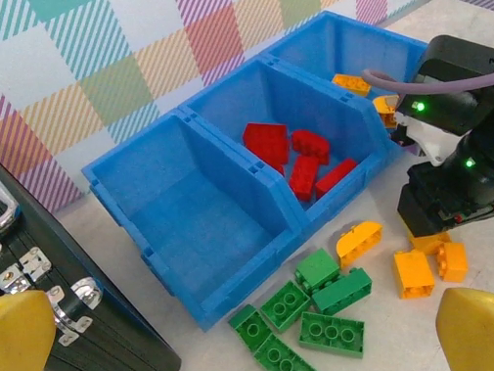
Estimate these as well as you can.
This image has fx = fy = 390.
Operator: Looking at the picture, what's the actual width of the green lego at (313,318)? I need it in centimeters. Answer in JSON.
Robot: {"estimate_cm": 3.5}
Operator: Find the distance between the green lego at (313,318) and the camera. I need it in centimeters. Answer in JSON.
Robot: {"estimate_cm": 40.6}
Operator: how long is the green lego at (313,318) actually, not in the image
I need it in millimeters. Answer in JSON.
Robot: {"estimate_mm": 64}
